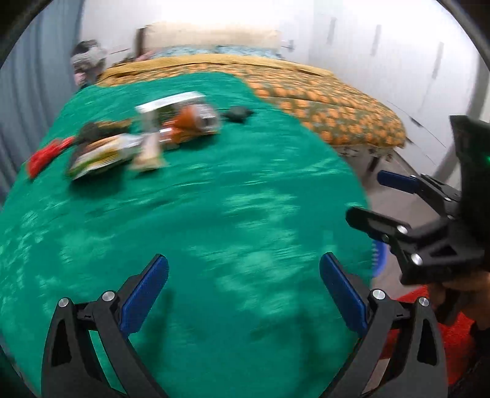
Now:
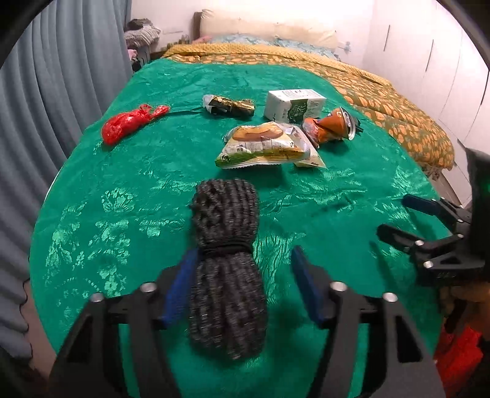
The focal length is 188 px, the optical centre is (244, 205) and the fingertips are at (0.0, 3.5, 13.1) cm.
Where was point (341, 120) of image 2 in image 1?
[190, 114]
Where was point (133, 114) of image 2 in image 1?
[46, 150]
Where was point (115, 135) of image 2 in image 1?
[33, 169]
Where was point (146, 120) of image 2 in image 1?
[55, 152]
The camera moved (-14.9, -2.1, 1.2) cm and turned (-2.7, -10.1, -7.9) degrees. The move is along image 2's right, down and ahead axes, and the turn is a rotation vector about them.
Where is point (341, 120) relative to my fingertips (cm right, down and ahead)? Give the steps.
In image 1: (190, 114)
Lens distortion: too large to triangulate
Depth by eye: about 21.7 cm
Right of the camera: about 13.5 cm
Down from the camera: about -11.8 cm
Offset = (right, down, depth) - fingertips = (13.5, -11.8, 21.7) - (0.0, 3.5, 13.1) = (13.5, -15.3, 8.6) cm
Between the fingers? no
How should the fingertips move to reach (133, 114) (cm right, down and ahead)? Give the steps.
In image 1: (46, 150)
Lens distortion: too large to triangulate
Depth by eye: about 23.2 cm
Right of the camera: about -17.4 cm
Down from the camera: about -14.2 cm
Offset = (right, down, depth) - fingertips = (-17.4, -14.2, 23.2) - (0.0, 3.5, 13.1) = (-17.4, -17.7, 10.1) cm
Between the fingers? no
